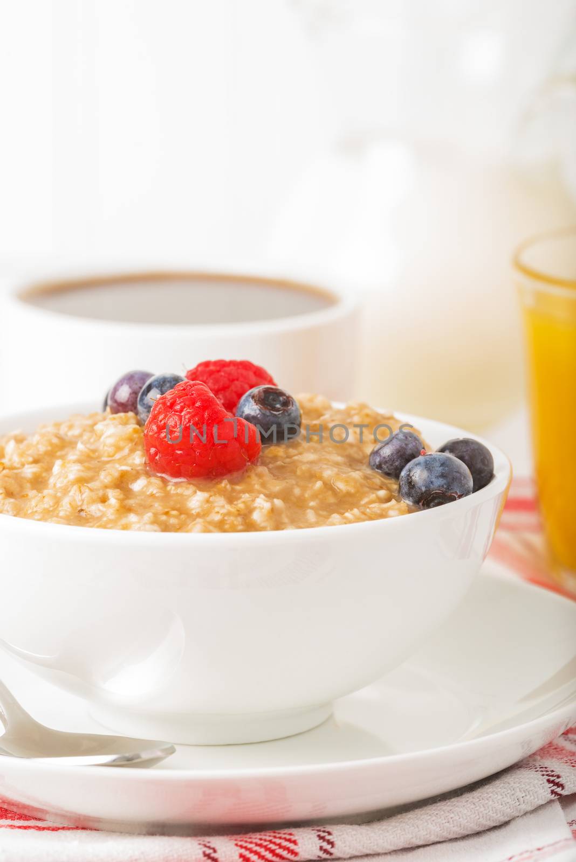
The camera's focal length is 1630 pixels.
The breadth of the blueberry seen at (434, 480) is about 1.4 cm.
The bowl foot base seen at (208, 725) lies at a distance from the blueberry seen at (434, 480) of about 6.5 cm.
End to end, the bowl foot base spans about 4.5 cm.
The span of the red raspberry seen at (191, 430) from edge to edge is 2.2 cm.
